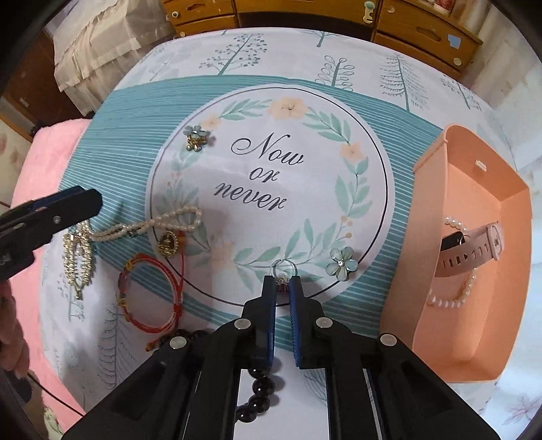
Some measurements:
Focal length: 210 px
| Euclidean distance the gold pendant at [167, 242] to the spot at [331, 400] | 145 millimetres |
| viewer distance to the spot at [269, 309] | 90 millimetres |
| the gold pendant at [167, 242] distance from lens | 141 millimetres |
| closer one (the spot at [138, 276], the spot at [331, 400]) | the spot at [331, 400] |
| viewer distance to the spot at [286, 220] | 141 millimetres |
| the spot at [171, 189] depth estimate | 154 millimetres |
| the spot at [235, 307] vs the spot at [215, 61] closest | the spot at [235, 307] |
